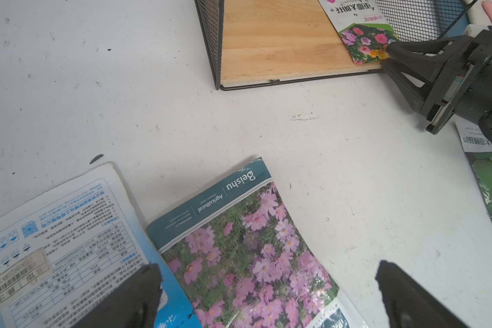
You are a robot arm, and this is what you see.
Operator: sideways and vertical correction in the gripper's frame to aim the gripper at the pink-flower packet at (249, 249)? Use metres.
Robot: 0.005 metres to the left and 0.071 metres down.
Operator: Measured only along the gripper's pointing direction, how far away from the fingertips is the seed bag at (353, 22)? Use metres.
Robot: ~0.326 metres.
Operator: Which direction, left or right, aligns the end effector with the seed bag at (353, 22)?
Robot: Right.
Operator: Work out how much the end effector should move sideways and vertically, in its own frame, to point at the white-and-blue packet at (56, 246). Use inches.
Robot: 5.7 inches to the left and 2.0 inches down.
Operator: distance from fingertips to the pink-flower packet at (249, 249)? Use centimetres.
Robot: ~9.6 centimetres.
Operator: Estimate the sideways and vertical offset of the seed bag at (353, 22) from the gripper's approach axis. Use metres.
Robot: 0.152 metres to the right and 0.079 metres up.
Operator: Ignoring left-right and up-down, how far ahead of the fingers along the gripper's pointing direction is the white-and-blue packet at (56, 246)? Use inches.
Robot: ~2.0 inches.
